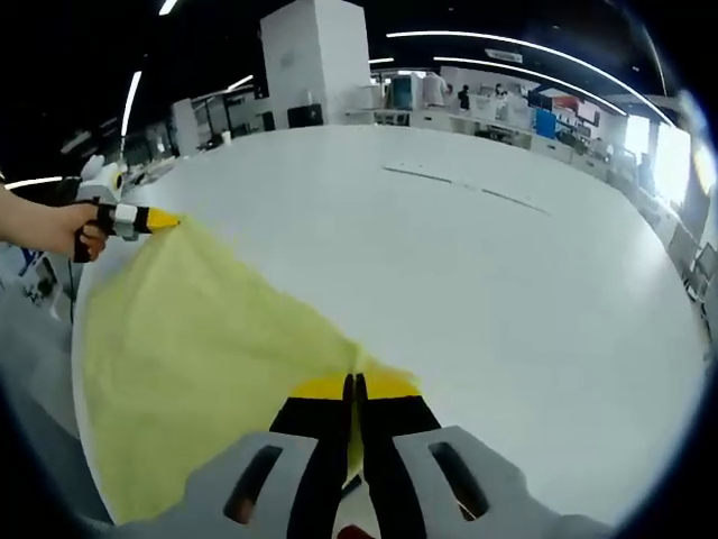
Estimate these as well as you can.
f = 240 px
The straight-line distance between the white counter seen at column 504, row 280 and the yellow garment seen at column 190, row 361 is 25 centimetres.
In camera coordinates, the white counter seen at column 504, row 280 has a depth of 17 centimetres.
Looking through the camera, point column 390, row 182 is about 34 centimetres away.
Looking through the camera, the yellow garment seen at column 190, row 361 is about 13 centimetres away.
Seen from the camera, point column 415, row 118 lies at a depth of 186 centimetres.
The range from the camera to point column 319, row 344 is 14 centimetres.
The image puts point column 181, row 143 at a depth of 463 centimetres.
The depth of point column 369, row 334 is 15 centimetres.
